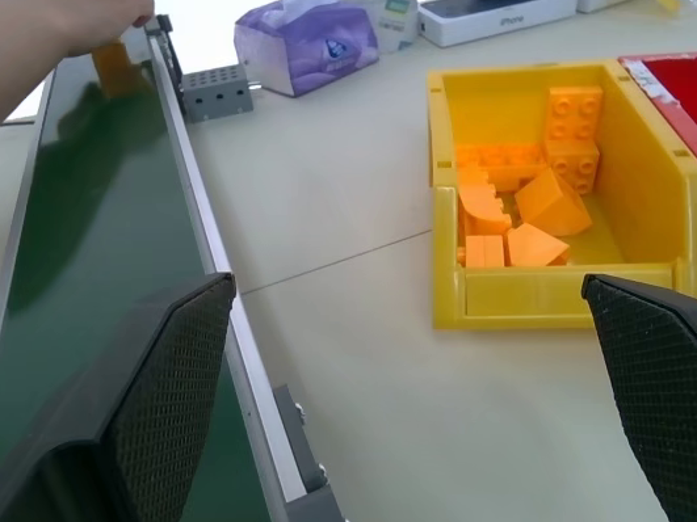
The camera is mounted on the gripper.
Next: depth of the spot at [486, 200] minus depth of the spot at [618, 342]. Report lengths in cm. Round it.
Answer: 19 cm
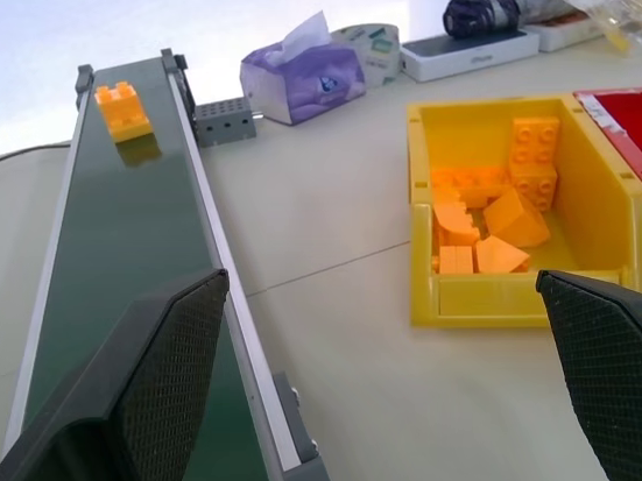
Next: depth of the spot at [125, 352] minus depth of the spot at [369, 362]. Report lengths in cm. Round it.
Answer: -18 cm
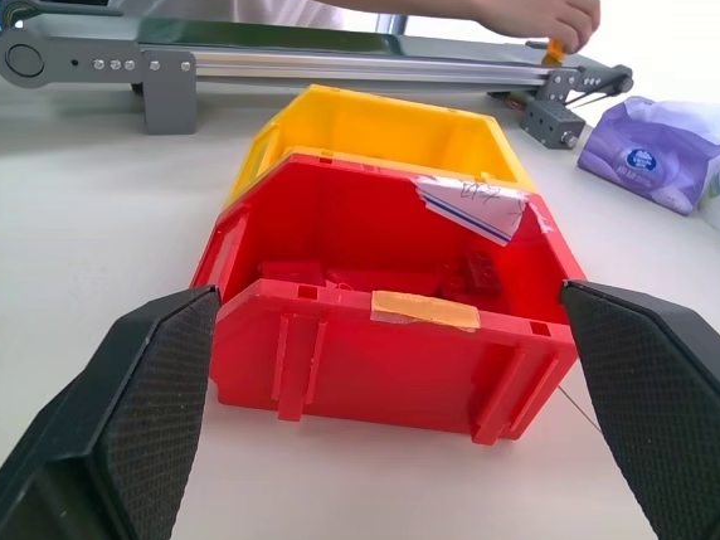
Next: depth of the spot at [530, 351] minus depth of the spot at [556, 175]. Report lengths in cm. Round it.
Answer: -33 cm
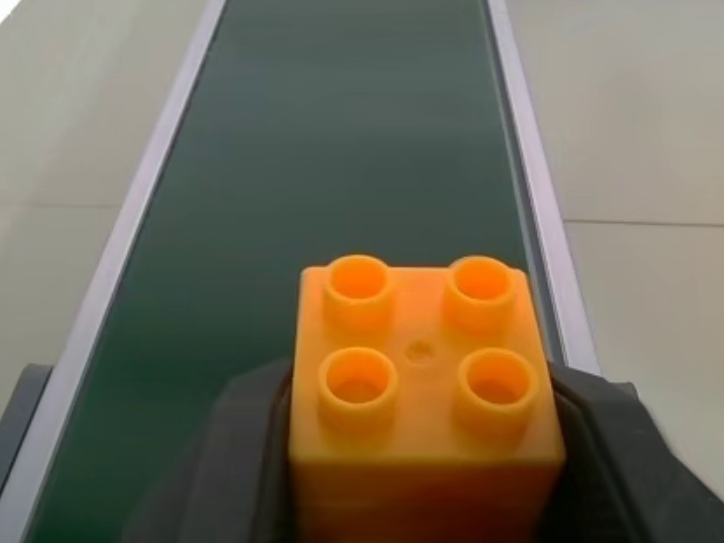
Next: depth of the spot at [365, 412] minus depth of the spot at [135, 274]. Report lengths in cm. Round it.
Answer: -5 cm
